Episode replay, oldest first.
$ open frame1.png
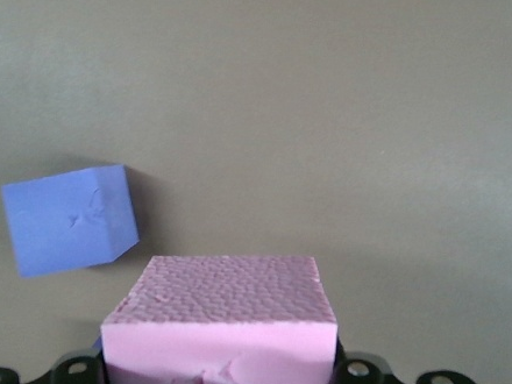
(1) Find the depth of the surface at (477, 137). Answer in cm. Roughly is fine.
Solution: About 33 centimeters.
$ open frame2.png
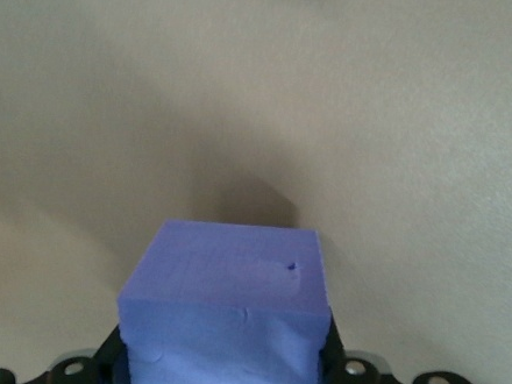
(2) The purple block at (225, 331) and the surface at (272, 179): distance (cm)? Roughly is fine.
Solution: About 8 centimeters.
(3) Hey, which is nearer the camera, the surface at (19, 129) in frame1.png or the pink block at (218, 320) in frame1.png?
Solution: The pink block at (218, 320) in frame1.png.
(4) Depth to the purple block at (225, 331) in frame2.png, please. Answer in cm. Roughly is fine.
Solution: About 12 centimeters.
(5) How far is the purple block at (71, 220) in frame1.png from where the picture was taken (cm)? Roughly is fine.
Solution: About 28 centimeters.
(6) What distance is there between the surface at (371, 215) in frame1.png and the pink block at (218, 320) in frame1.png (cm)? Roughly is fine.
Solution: About 24 centimeters.
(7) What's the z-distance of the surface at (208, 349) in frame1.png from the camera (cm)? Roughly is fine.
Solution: About 11 centimeters.
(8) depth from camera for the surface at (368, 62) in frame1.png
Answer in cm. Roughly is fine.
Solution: About 33 centimeters.
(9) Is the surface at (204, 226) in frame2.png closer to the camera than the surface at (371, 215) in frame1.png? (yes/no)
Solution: Yes.
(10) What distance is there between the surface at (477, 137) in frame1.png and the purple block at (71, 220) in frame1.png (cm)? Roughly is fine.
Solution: About 29 centimeters.
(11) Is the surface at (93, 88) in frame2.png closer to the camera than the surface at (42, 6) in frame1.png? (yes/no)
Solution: Yes.
